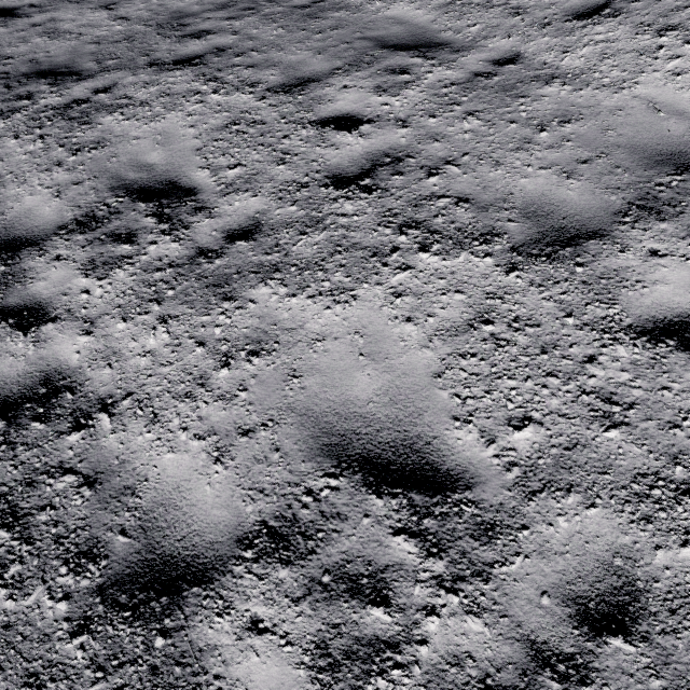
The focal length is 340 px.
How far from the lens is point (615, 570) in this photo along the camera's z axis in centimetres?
205

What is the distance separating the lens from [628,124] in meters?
3.62

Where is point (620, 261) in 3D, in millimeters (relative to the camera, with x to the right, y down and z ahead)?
(2324, -705, 2910)

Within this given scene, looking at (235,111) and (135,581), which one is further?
(235,111)

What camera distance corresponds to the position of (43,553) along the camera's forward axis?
97.8 inches

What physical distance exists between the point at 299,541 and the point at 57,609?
168cm

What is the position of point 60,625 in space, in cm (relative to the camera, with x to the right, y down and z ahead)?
(-188, 185, 228)

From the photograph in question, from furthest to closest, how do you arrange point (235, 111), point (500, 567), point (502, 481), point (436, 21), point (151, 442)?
point (436, 21), point (235, 111), point (151, 442), point (502, 481), point (500, 567)

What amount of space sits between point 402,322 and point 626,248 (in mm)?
2025

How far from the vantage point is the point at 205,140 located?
14.7ft

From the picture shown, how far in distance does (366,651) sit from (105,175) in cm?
561

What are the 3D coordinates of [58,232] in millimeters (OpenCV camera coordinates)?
(-3338, -1314, 4023)

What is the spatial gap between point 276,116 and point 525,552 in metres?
5.30

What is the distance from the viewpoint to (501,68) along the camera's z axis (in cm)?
442

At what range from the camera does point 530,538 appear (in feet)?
7.18

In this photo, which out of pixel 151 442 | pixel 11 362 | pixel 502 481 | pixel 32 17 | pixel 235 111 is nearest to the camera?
pixel 502 481

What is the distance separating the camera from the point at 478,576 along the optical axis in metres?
2.15

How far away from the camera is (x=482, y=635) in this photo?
2020 millimetres

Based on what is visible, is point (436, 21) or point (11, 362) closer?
point (11, 362)

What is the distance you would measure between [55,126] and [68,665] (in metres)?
6.42

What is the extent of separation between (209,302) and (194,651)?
262cm

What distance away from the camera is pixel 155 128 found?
4711mm
